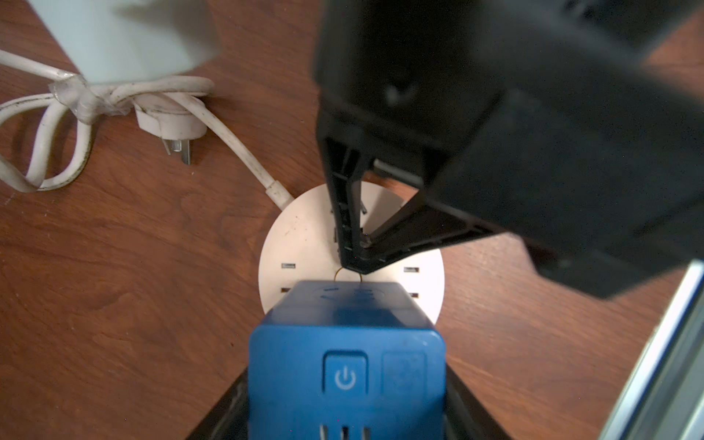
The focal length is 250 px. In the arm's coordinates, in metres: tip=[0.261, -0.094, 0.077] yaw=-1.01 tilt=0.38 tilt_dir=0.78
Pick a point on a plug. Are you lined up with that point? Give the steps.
Plug: pixel (345, 343)
Going straight down, the gripper lands at: (348, 362)
Offset right in the image ≈ 0.002 m
Offset up in the image ≈ 0.020 m
Image right, in the arm's axes = (cos(yaw), sin(yaw)) = (cos(-1.01), sin(-1.01)) = (0.532, -0.847)
Image up, in the arm's axes = (-sin(yaw), cos(yaw)) = (0.847, 0.532)
Move = offset right · image right + offset up · image up = 0.002 · (0.532, -0.847) + 0.020 · (0.847, 0.532) = (0.018, 0.009) m
Target = tip + move = (0.261, -0.094) + (0.018, 0.009) = (0.279, -0.085) m
Length of the move = √(0.018² + 0.009²) = 0.02012 m
Lined up (within 0.02 m)? 0.02012 ≥ 0.02, so no
